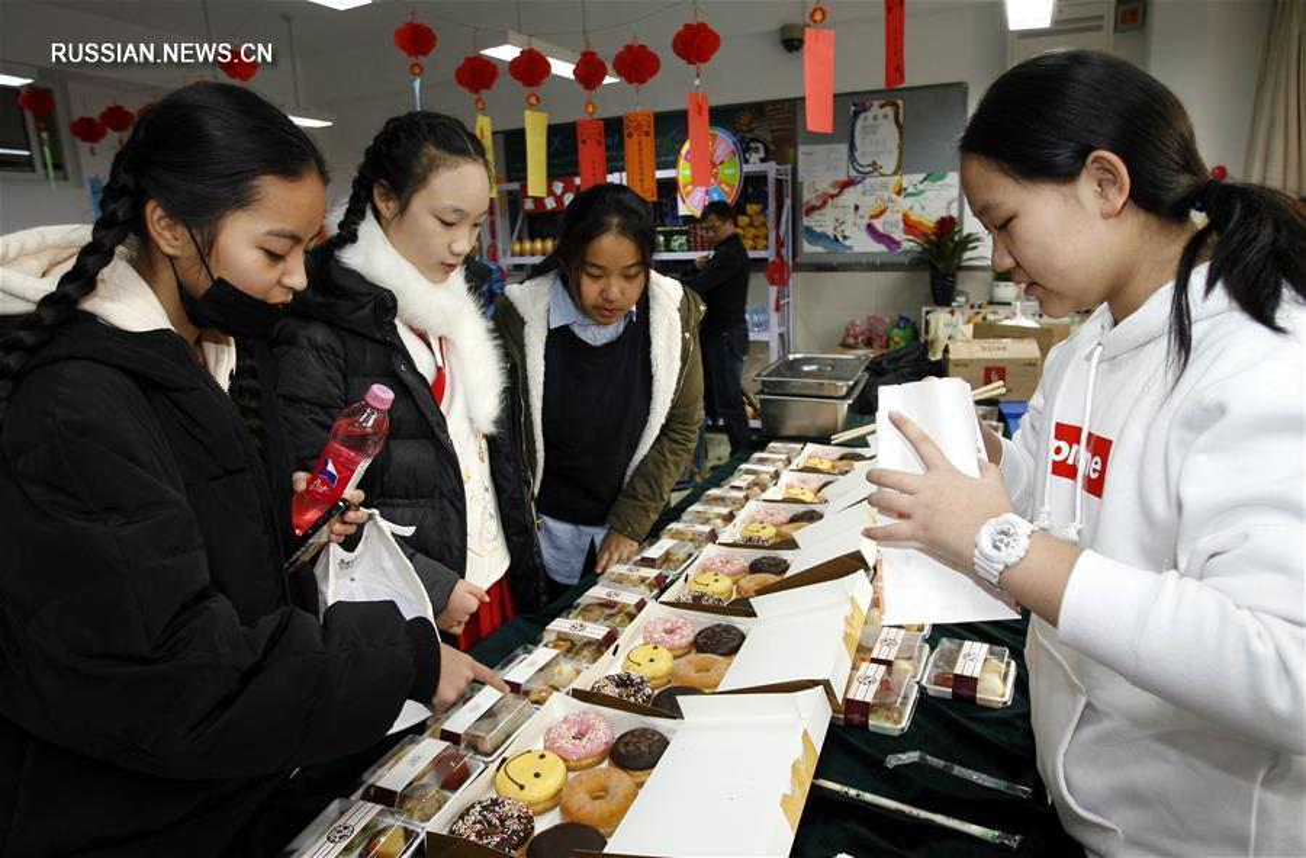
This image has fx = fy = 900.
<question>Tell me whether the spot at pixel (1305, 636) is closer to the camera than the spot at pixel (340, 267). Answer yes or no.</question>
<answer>Yes.</answer>
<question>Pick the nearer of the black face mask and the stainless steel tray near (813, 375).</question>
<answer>The black face mask.</answer>
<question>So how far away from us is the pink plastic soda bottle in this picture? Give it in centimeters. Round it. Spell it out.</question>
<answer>One hundred sixteen centimetres.</answer>
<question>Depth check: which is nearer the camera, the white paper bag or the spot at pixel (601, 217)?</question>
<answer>The white paper bag.</answer>
